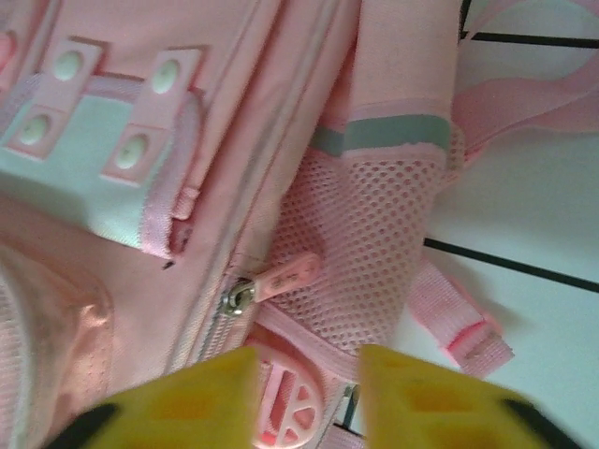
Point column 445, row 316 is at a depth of 16.9 centimetres.
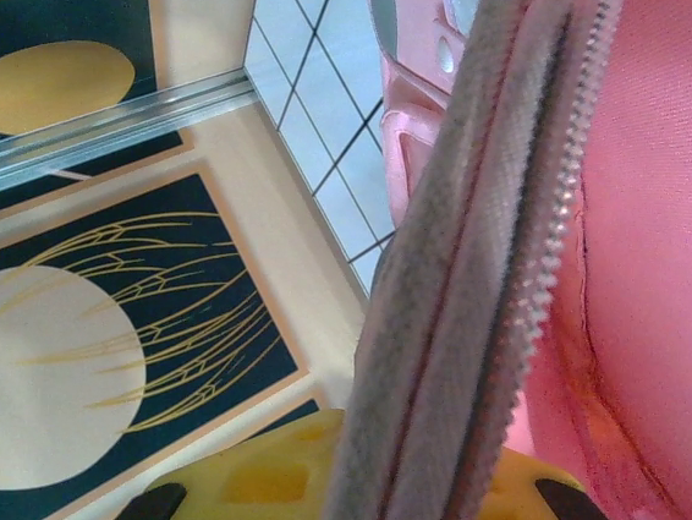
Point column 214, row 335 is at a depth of 64.0 centimetres.
